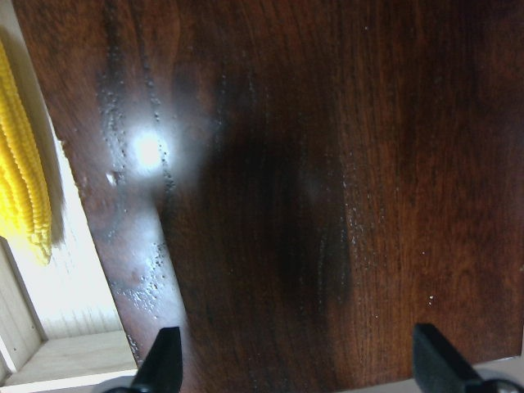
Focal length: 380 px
* **fingertips to the corn (centimeters):** left: 17.5, then up: 4.7, then forward: 10.1
